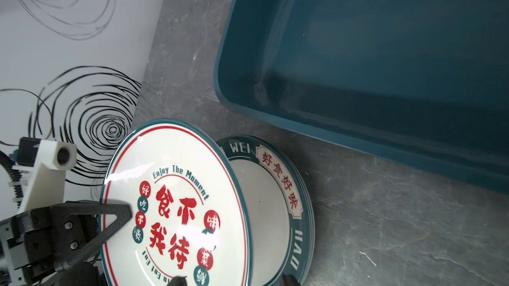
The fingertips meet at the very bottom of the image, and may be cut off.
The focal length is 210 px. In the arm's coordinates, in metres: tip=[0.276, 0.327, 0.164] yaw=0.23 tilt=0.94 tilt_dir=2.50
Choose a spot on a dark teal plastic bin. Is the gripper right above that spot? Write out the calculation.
Dark teal plastic bin: at (394, 70)
Spot straight below the gripper: (331, 244)
Error right in the picture ≈ 0.070 m
Error up in the picture ≈ 0.144 m
Picture right, in the arm's axes = (cos(yaw), sin(yaw)) = (cos(0.23), sin(0.23)) = (0.974, 0.228)
Picture up, in the arm's axes = (-sin(yaw), cos(yaw)) = (-0.228, 0.974)
Move = error right · picture right + error up · picture up = 0.070 · (0.974, 0.228) + 0.144 · (-0.228, 0.974) = (0.035, 0.156) m
Target = tip + move = (0.276, 0.327) + (0.035, 0.156) = (0.311, 0.483) m
Distance to move = √(0.035² + 0.156²) = 0.160 m
Lined up (within 0.02 m)? 0.160 ≥ 0.02, so no
